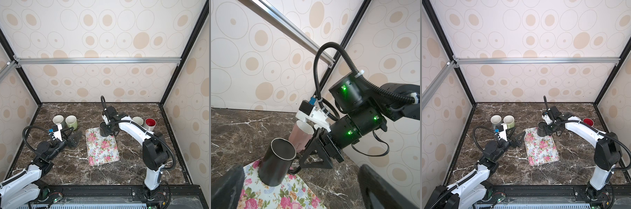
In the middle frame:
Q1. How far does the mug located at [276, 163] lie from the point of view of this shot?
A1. Somewhere near 12.0 inches.

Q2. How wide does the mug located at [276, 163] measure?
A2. I'd estimate 2.9 inches.

